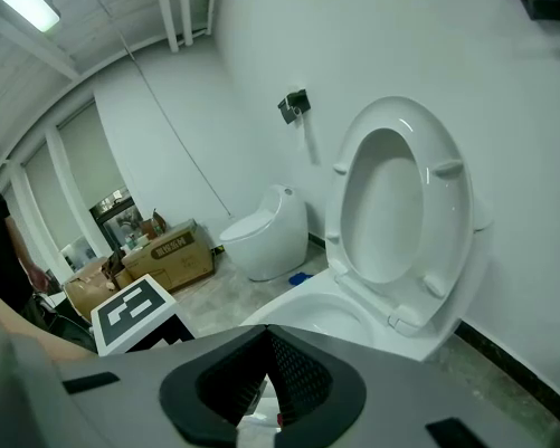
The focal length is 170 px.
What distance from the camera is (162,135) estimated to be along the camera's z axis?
153.0 cm

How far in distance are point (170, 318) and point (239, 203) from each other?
6.339 ft

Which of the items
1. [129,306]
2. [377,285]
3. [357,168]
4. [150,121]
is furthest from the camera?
[150,121]

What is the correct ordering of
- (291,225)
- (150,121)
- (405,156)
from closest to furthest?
(405,156) < (291,225) < (150,121)

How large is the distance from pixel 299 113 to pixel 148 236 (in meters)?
1.674

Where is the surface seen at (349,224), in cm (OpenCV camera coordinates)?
(18.2, -0.2, 43.1)

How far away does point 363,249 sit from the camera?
415 millimetres

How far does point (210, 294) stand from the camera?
1.230 meters

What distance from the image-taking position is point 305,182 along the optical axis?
1.223 meters

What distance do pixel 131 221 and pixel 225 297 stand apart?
179.6cm

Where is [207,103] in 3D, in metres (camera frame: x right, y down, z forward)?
(-0.780, -1.371, 1.611)

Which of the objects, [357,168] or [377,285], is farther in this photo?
[357,168]

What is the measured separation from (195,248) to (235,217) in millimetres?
701

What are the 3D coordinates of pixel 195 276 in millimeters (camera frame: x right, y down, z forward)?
(-792, 481, 1416)

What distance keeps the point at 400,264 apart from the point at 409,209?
11.2 cm

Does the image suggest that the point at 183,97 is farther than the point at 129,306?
Yes

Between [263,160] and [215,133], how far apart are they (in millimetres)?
629

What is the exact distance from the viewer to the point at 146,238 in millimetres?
1369

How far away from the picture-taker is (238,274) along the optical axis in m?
1.395

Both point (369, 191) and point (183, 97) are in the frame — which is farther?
point (183, 97)

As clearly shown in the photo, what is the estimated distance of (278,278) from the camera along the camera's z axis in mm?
1186

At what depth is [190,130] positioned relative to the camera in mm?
1621

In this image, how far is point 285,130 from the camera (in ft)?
3.780
